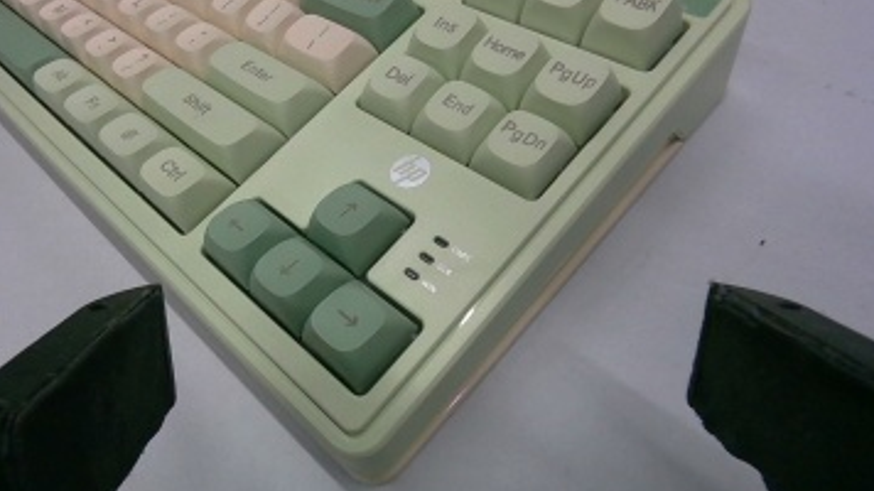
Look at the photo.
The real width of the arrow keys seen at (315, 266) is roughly 16 millimetres.
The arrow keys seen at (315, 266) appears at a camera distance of 115 millimetres.
